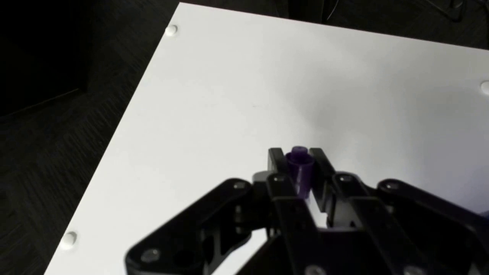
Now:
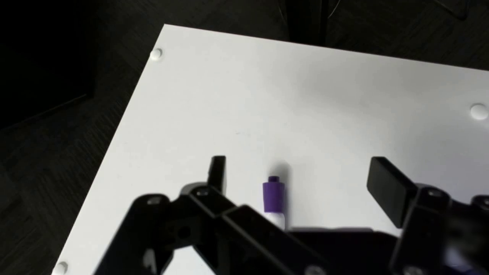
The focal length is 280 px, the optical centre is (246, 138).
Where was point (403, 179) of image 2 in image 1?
on the gripper
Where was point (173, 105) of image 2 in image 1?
[189, 79]
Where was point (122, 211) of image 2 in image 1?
[136, 180]
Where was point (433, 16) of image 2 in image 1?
[423, 24]
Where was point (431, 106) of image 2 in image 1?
[443, 82]
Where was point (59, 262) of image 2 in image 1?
[68, 233]
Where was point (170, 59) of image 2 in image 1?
[186, 35]
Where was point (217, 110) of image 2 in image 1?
[233, 84]
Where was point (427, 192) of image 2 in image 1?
on the gripper
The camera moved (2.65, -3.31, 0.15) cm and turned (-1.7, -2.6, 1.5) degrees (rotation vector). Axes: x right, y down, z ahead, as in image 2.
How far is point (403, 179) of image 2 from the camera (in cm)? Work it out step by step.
Match in image 1: it moves with the camera, so can't triangulate
Depth ≈ 12.9 cm
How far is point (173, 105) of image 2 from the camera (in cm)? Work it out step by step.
Match in image 1: (189, 79)
Lens distortion: small
With the camera's turn undone = (189, 79) rotated by (1.7, 2.6, -1.5) degrees = (200, 72)
Parallax in y = 72 - 105 = -33 px
Pixels from centre = 72 - 138 = -66 px
Depth = (focal length · move down - pixels from centre · move ahead) / parallax = (280 · (-3.31) - (-66) · 0.15) / (-33) = (-926.8 - (-9.9)) / (-33) = -916.9 / (-33) = 27.8 cm
